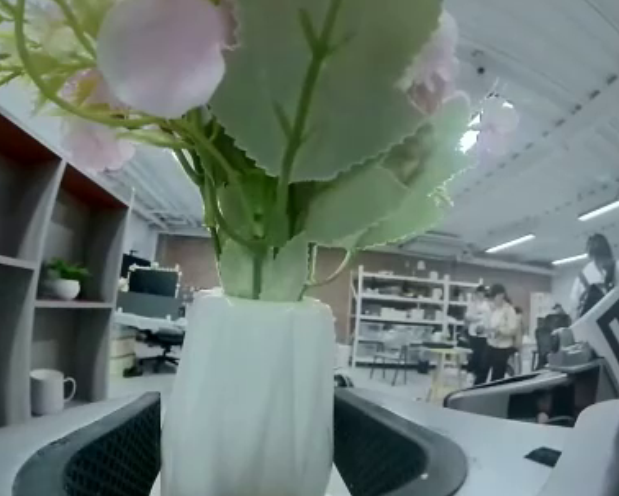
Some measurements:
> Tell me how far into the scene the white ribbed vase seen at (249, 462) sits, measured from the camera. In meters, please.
0.07
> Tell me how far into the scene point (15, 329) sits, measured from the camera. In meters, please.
0.22
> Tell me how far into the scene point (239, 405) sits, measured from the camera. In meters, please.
0.07
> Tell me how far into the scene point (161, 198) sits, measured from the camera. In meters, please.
3.92
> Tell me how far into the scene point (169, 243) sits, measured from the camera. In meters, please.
4.52
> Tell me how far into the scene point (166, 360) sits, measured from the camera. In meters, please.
2.71
